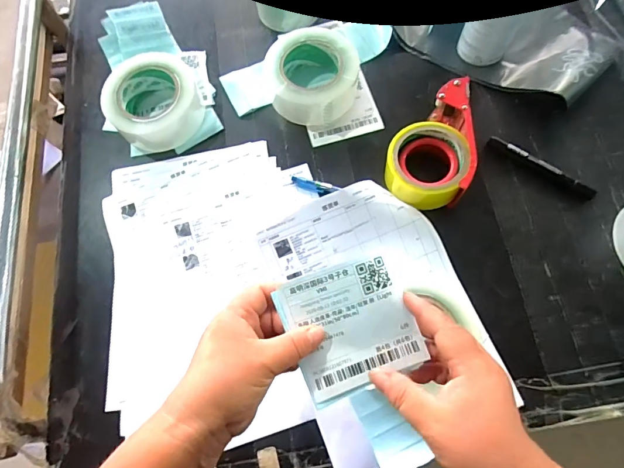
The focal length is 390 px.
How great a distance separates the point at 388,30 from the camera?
55.8 cm

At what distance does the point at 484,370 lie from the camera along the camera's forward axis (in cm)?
26.9

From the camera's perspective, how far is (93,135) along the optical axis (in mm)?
562

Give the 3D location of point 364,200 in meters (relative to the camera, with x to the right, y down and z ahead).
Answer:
(0.061, -0.039, 0.448)

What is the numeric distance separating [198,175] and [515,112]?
1.440ft

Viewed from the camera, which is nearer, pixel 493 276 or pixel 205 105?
pixel 493 276

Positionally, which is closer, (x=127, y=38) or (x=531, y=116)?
(x=531, y=116)

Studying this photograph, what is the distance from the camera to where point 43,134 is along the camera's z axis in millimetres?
565

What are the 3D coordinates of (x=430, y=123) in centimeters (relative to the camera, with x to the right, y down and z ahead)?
(14.2, -13.2, 46.5)

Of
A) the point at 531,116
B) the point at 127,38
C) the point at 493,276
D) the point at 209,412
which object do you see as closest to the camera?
the point at 209,412

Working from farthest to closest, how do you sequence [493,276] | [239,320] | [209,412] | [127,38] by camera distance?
[127,38], [493,276], [239,320], [209,412]

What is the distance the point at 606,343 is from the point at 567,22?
0.46 meters

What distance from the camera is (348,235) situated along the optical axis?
45.9cm

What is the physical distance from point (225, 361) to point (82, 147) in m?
0.45

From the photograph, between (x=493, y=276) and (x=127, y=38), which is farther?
(x=127, y=38)

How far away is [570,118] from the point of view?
526mm

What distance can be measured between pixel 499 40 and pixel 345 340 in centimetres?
44.9

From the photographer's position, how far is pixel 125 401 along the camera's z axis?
0.44 meters

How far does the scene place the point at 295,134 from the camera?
54.1 cm

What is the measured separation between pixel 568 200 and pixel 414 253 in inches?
8.26

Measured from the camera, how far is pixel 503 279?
1.508 feet

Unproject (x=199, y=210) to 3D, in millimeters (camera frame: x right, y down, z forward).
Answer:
(-146, -30, 503)

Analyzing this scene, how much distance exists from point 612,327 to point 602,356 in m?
0.04
